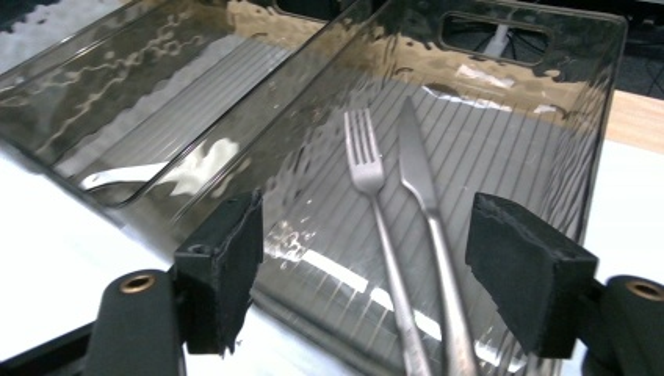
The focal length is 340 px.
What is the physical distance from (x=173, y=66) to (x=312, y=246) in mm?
249

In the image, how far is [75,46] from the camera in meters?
0.267

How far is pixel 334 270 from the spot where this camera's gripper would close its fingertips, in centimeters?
10.8

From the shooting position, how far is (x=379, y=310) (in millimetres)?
194

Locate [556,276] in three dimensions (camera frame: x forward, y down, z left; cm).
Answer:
(6.6, 1.7, -4.4)

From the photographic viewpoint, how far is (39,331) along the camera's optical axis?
0.671 feet

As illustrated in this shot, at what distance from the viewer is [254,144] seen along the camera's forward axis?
0.673 feet

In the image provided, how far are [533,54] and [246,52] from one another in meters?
0.271

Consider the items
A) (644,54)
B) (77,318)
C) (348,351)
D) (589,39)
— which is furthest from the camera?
(644,54)

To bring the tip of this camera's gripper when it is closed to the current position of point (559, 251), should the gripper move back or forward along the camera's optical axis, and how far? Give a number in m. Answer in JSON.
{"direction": "back", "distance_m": 0.044}

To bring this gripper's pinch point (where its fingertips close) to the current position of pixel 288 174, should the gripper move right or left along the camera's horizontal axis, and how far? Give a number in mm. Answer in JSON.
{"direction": "left", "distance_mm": 38}

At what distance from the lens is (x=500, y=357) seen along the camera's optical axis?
174 millimetres

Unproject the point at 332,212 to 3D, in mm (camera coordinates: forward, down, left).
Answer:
(235, 17, -1)

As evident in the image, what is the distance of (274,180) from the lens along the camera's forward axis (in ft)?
0.750

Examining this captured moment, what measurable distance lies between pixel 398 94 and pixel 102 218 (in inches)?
10.13

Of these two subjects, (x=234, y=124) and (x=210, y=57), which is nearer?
(x=234, y=124)

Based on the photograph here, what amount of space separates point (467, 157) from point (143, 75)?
11.74 inches

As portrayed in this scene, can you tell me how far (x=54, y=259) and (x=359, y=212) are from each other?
0.214 metres

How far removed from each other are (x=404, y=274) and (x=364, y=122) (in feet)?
0.430

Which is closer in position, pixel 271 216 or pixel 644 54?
pixel 271 216

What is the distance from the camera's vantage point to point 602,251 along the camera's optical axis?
0.665 ft

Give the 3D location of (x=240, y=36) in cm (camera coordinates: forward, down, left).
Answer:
(38.4, -17.1, 10.3)

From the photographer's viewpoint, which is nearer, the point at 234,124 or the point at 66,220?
the point at 234,124

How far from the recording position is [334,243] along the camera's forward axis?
221mm

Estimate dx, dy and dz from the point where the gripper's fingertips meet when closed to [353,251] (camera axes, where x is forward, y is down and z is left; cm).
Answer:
(10.4, 3.4, -0.5)

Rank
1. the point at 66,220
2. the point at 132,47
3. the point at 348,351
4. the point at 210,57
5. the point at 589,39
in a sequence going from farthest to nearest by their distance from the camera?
the point at 210,57 > the point at 132,47 > the point at 66,220 > the point at 589,39 > the point at 348,351

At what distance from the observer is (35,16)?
0.360 metres
